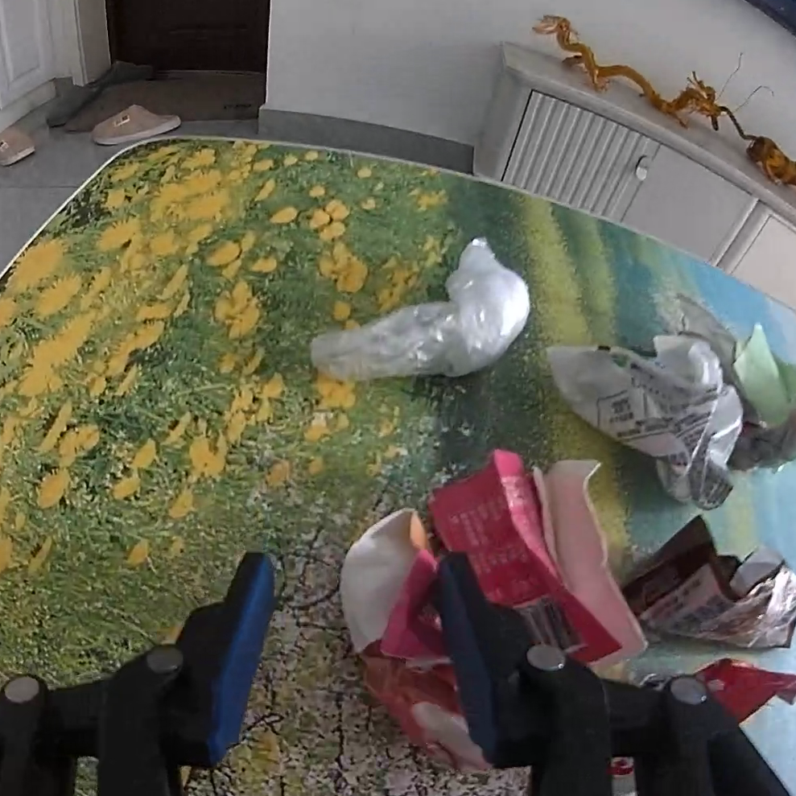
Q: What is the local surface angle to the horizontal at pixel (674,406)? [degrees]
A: 30 deg.
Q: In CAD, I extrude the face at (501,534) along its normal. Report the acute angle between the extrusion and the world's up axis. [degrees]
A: 52 deg.
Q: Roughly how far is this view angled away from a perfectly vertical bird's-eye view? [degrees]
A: 37 deg.
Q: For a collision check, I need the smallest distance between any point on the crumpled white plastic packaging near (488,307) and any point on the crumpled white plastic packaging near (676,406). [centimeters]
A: 1.4cm.
